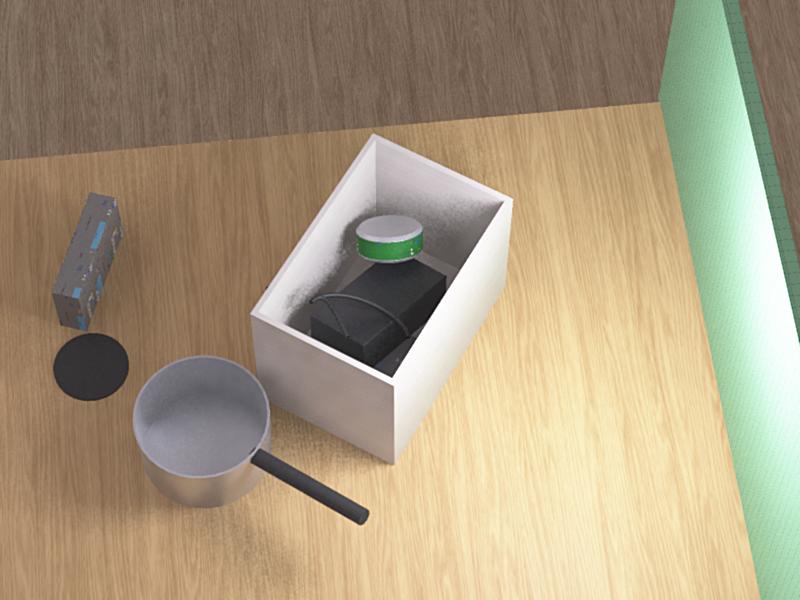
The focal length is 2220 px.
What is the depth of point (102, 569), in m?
2.751
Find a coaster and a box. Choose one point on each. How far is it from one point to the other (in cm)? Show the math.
Coaster: at (91, 367), depth ≈ 288.6 cm
Box: at (87, 261), depth ≈ 286.6 cm
Gap in the image plane ≈ 13.7 cm
Depth gap = 288.6 - 286.6 = 2.0 cm
Distance = √(gap in the image plane² + depth gap²) = √(13.7² + 2.0²) = 13.8 cm
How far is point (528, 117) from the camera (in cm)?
308.6
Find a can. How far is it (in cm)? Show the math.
Position in the image: (389, 239)
Opposite edges: (357, 239), (422, 239)
Span in pixels = 422 - 357 = 65 px
Real span ≈ 8.2 cm
Depth = focal length × real span / span in pixels = 2220 × 8.2 / 65 = 280.1 cm
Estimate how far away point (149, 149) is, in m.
3.058
